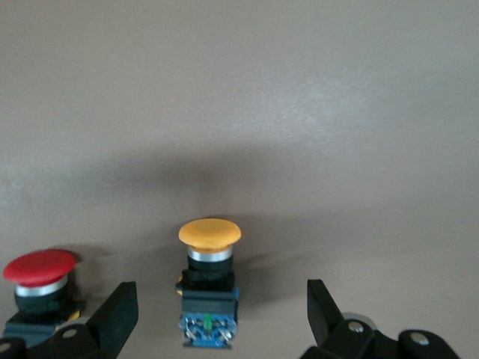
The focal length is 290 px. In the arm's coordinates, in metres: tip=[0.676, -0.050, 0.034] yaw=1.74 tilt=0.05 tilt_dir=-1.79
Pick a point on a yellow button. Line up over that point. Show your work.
Yellow button: at (209, 281)
Spot straight below the gripper: (225, 269)
Error right in the image ≈ -0.010 m
Error up in the image ≈ -0.007 m
Image right, in the arm's axes = (cos(yaw), sin(yaw)) = (cos(1.74), sin(1.74)) = (-0.168, 0.986)
Image up, in the arm's axes = (-sin(yaw), cos(yaw)) = (-0.986, -0.168)
Move = error right * image right + error up * image up = -0.010 * (-0.168, 0.986) + (-0.007) * (-0.986, -0.168) = (0.009, -0.009) m
Target = tip + move = (0.676, -0.050) + (0.009, -0.009) = (0.685, -0.059) m
Length of the move = sqrt(0.009^2 + (-0.009)^2) = 0.013 m
Already lined up (within 0.02 m)? 0.013 < 0.02, so yes
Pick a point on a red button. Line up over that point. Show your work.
Red button: at (39, 288)
Spot straight below the gripper: (225, 269)
Error right in the image ≈ -0.122 m
Error up in the image ≈ -0.012 m
Image right, in the arm's axes = (cos(yaw), sin(yaw)) = (cos(1.74), sin(1.74)) = (-0.168, 0.986)
Image up, in the arm's axes = (-sin(yaw), cos(yaw)) = (-0.986, -0.168)
Move = error right * image right + error up * image up = -0.122 * (-0.168, 0.986) + (-0.012) * (-0.986, -0.168) = (0.032, -0.118) m
Target = tip + move = (0.676, -0.050) + (0.032, -0.118) = (0.708, -0.168) m
Length of the move = sqrt(0.032^2 + (-0.118)^2) = 0.122 m
Already lined up (within 0.02 m)? 0.122 >= 0.02, so no
